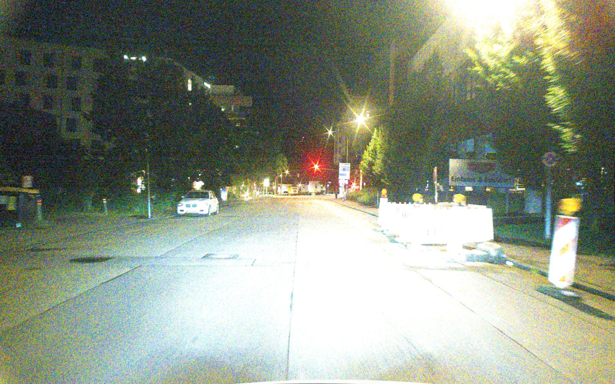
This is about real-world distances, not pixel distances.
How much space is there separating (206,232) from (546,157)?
11.4 metres

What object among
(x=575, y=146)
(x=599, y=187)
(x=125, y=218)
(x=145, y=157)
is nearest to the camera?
(x=575, y=146)

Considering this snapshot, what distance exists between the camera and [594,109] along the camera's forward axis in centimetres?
1094

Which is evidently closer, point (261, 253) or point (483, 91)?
point (261, 253)

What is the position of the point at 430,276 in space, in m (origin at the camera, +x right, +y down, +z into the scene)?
(2.24, 1.58, 9.83)

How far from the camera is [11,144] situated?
34080 mm

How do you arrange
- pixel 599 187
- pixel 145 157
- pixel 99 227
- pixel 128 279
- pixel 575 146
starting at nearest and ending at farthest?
pixel 128 279 → pixel 575 146 → pixel 599 187 → pixel 99 227 → pixel 145 157

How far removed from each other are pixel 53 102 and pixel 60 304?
249 feet

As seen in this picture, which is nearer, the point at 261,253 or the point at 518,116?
the point at 261,253

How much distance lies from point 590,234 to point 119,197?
23809 millimetres

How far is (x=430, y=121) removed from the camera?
3684 centimetres

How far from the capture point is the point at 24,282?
27.1 ft

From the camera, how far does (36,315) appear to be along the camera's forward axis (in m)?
6.44

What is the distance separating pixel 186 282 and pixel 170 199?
96.9ft

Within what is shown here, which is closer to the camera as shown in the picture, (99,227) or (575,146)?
(575,146)

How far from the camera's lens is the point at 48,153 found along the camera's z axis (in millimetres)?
33791

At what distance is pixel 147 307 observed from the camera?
270 inches

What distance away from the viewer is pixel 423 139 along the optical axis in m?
36.1

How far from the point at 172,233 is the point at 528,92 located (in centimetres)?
1215

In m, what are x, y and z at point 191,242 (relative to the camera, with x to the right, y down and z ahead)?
(-3.46, 1.46, 14.80)

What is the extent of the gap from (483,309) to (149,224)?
17.5 m

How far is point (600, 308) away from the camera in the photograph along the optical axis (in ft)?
24.6

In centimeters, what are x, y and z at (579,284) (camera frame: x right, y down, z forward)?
(476, 163, 922)
